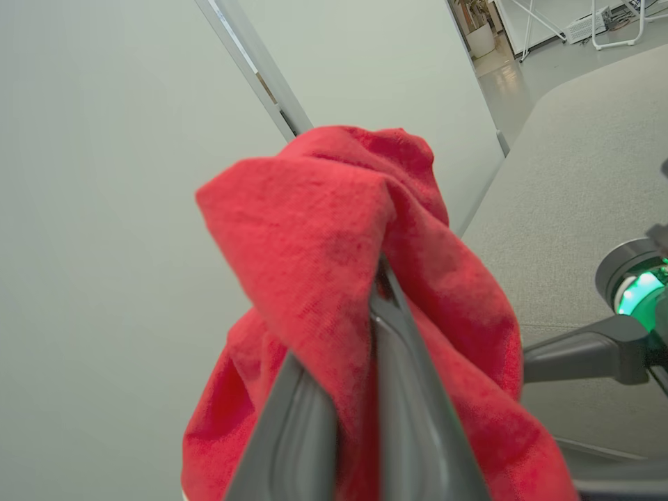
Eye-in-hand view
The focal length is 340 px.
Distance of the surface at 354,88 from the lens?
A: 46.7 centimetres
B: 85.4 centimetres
B

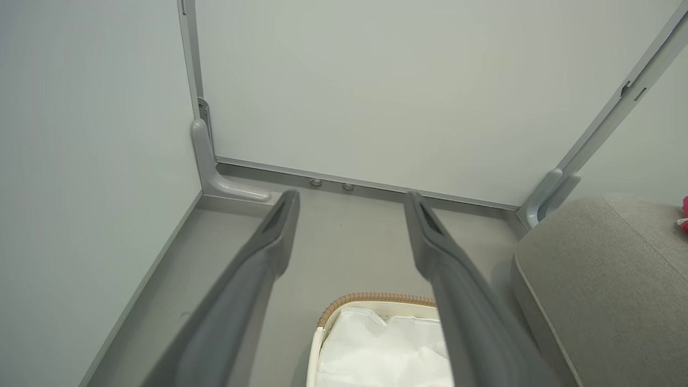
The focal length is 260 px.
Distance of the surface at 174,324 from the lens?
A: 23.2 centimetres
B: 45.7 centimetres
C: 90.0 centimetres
B

